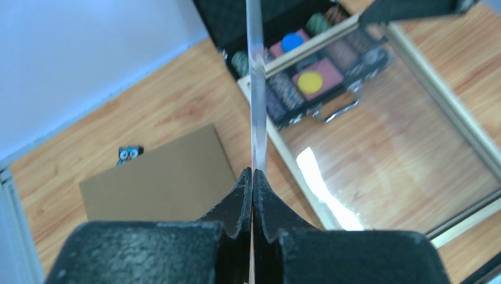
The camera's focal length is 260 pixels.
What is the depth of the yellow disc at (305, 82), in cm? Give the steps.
Real span ≈ 5.1 cm
Opposite edges: (297, 82), (322, 82)
Apparent span = 322 - 297 = 25 px
Distance from the camera = focal length · real span / apparent span = 260 · 5.1 / 25 = 53.0 cm
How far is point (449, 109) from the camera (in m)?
0.486
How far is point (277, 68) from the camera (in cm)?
51.4
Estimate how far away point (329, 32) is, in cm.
51.5
